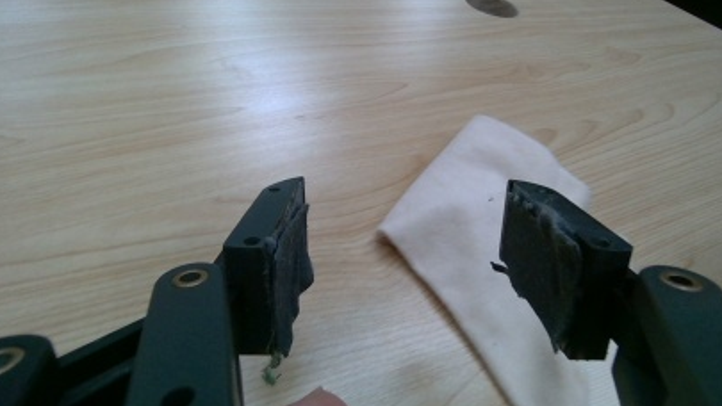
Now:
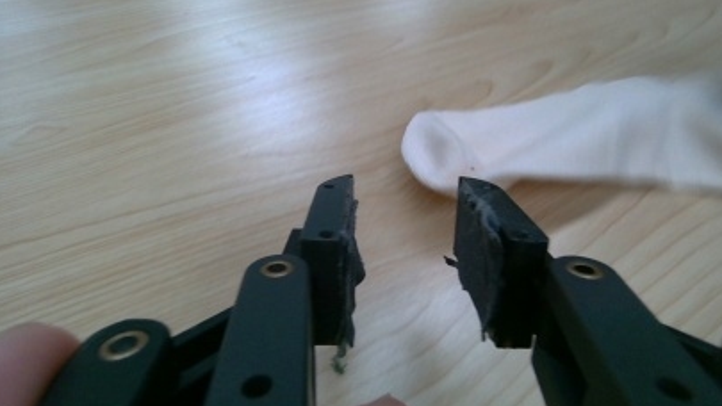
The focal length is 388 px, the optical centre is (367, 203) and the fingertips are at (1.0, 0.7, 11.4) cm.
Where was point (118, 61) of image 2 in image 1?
[99, 70]
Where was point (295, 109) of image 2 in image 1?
[279, 151]
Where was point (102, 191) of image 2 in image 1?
[46, 222]
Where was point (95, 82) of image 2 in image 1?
[67, 92]
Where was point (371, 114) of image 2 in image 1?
[361, 168]
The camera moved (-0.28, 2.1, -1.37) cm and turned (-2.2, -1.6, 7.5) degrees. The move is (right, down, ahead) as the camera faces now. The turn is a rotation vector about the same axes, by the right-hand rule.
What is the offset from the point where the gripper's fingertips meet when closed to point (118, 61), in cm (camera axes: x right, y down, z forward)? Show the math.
In image 1: (99, 70)
Lens distortion: small
Corrected for the turn = (99, 70) rotated by (2.2, 1.6, -7.5) degrees = (96, 91)
Shift in y = 91 - 61 = 30 px
Pixels from centre = 91 - 203 = -112 px
Depth = (focal length * move down - pixels from centre * move ahead) / shift = (388 * 2.1 - (-112) * (-1.37)) / 30 = (814.8 - 153.44) / 30 = 661.36 / 30 = 22.0 cm
Right of the camera ≈ -14.2 cm
Down from the camera ≈ -8.2 cm
Offset = (right, down, depth) - fingertips = (-14.2, -8.2, 22.0) - (1.0, 0.7, 11.4) = (-15.2, -8.9, 10.6) cm
Between the fingers? no
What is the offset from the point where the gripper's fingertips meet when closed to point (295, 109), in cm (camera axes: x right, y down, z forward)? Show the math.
In image 1: (279, 151)
Lens distortion: small
Corrected for the turn = (279, 151) rotated by (2.2, 1.6, -7.5) degrees = (283, 147)
Shift in y = 147 - 109 = 38 px
Pixels from centre = 147 - 203 = -56 px
Depth = (focal length * move down - pixels from centre * move ahead) / shift = (388 * 2.1 - (-56) * (-1.37)) / 38 = (814.8 - 76.72) / 38 = 738.08 / 38 = 19.4 cm
Right of the camera = (x - centre x) * depth / focal length = (295 - 367) * 19.4 / 388 = -3.6 cm
Down from the camera = (y - centre y) * depth / focal length = (109 - 203) * 19.4 / 388 = -4.7 cm
Offset = (right, down, depth) - fingertips = (-3.6, -4.7, 19.4) - (1.0, 0.7, 11.4) = (-4.6, -5.4, 8.0) cm
Between the fingers? no
